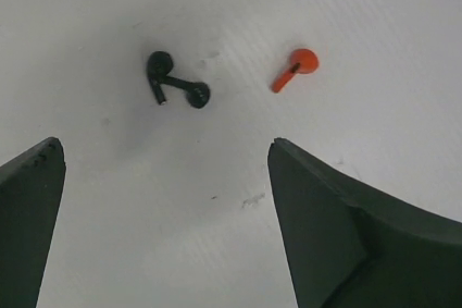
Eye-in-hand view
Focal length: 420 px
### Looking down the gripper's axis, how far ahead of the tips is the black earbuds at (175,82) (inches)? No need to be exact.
4 in forward.

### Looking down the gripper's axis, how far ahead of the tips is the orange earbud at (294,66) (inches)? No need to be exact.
4 in forward.

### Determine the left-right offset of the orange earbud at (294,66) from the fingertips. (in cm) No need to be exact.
8 cm to the right.

